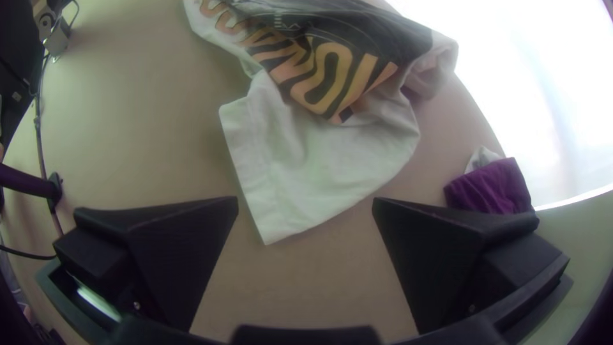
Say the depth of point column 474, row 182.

26.5 centimetres.

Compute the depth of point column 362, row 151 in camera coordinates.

27.6 centimetres.

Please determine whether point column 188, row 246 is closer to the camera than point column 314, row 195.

Yes.

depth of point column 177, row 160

22.1 centimetres.

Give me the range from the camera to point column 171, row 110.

23.4 centimetres.

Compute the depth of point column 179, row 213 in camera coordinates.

6.0 centimetres.

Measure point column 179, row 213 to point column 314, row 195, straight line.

19.2 centimetres.

